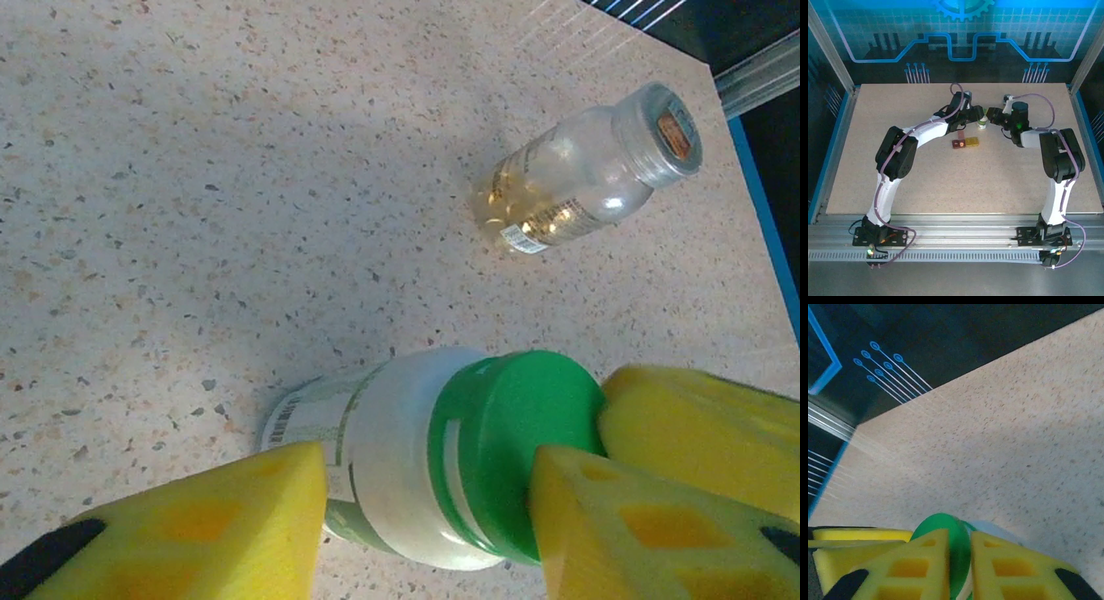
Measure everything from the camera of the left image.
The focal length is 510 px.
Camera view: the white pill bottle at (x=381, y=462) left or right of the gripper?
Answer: left
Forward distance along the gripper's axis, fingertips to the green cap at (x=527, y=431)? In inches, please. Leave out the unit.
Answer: 0.4
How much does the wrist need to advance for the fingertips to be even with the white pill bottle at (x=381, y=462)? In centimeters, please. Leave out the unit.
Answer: 1.8
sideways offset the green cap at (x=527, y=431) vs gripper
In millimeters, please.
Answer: right: 20
